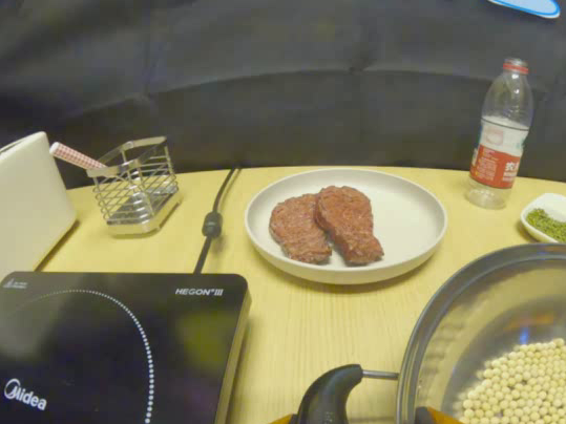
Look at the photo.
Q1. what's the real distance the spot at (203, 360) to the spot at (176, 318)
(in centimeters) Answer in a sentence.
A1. The Euclidean distance from the spot at (203, 360) to the spot at (176, 318) measures 4.3 cm.

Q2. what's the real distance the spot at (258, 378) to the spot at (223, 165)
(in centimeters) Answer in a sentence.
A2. The Euclidean distance from the spot at (258, 378) to the spot at (223, 165) measures 43.5 cm.

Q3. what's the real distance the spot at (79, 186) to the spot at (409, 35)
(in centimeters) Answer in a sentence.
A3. The Euclidean distance from the spot at (79, 186) to the spot at (409, 35) measures 69.6 cm.

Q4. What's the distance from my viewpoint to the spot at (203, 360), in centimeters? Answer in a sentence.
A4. The spot at (203, 360) sits 17.5 cm from the camera.

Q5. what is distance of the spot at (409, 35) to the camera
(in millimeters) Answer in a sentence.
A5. From where the picture was taken, the spot at (409, 35) is about 429 mm away.

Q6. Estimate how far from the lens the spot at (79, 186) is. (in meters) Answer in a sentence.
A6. Measured from the camera, the spot at (79, 186) is 0.641 m away.

